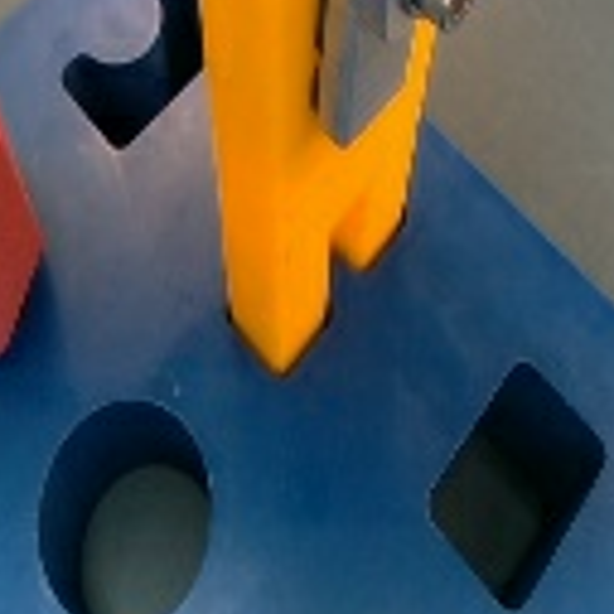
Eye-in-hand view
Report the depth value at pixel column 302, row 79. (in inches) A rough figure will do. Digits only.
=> 5
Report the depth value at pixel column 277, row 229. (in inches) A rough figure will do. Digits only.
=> 6
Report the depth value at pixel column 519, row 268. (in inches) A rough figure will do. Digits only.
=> 9
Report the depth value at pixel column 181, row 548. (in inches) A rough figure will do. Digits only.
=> 9
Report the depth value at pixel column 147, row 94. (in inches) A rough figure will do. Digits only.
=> 10
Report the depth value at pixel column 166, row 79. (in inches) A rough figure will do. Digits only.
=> 10
